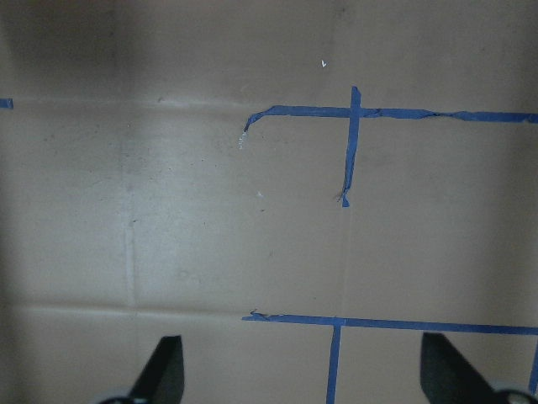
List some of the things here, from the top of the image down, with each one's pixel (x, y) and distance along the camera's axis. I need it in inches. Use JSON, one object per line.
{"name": "blue tape strip", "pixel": [4, 103], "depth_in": 16.7}
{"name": "blue tape strip", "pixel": [355, 108], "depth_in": 16.1}
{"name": "blue tape strip", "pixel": [283, 110], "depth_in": 16.3}
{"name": "blue tape strip", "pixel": [335, 341], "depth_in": 18.4}

